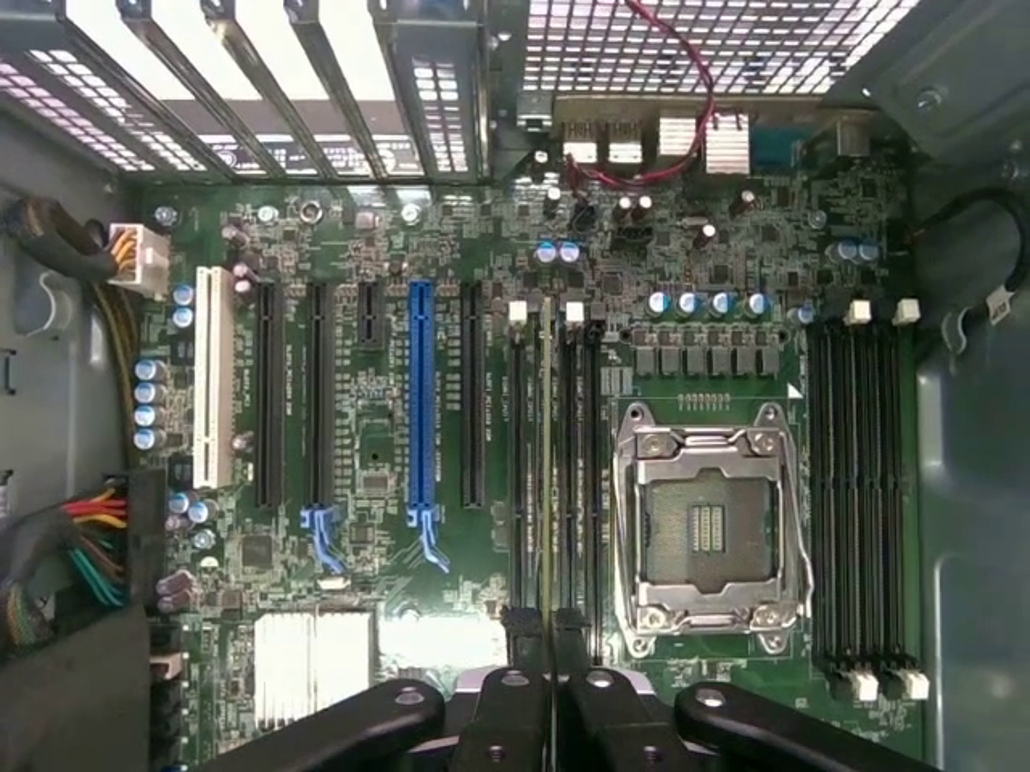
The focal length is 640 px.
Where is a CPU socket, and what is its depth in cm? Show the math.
Position in the image: (705, 534)
Opposite edges: (709, 426), (713, 631)
Span in pixels = √((713 - 709)² + (631 - 426)²) = 205 px
Real span ≈ 8.2 cm
Depth = focal length × real span / span in pixels = 640 × 8.2 / 205 = 25.6 cm
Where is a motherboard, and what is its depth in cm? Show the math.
Position in the image: (441, 409)
Opposite edges: (168, 469), (913, 454)
Span in pixels = √((913 - 168)² + (469 - 454)²) = 745 px
Real span ≈ 30.5 cm
Depth = focal length × real span / span in pixels = 640 × 30.5 / 745 = 26.2 cm
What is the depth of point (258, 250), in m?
0.259
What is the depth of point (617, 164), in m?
0.253
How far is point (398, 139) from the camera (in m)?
0.222
